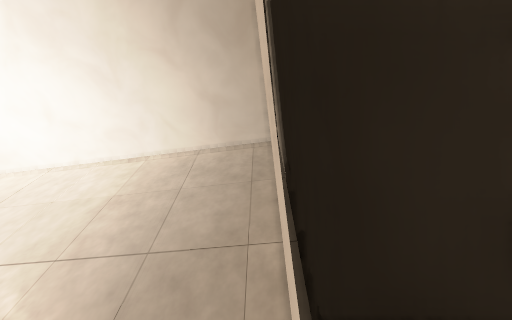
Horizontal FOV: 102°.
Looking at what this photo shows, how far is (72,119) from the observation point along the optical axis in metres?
2.19

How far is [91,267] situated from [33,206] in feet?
3.98

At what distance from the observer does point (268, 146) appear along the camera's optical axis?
218.8 cm

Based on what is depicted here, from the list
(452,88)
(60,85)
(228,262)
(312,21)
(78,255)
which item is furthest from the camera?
(60,85)

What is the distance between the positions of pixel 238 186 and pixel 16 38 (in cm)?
231.9

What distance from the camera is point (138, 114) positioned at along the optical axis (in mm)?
2151

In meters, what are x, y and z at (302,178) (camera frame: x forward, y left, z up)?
(0.630, -0.140, -0.056)

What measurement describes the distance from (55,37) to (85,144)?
1.05 m

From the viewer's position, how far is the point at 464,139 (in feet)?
0.29

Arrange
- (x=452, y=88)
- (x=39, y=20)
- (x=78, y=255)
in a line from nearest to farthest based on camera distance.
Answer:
(x=452, y=88) → (x=78, y=255) → (x=39, y=20)

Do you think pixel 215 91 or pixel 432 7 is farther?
pixel 215 91

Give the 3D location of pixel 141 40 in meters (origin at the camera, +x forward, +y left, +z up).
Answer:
(1.809, 0.991, 1.035)

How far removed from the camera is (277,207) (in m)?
1.41

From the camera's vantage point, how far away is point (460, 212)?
0.09m

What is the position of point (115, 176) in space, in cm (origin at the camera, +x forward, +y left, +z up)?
(210.0, 141.2, -16.6)

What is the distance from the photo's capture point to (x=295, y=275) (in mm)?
1004

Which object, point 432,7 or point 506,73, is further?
point 432,7

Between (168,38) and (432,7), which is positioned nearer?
(432,7)

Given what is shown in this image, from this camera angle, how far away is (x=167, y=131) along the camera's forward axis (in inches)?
88.39

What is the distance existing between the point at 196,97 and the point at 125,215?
1.21 metres

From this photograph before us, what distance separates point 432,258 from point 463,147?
66 millimetres

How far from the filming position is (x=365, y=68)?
16.6cm

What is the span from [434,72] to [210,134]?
2.25m
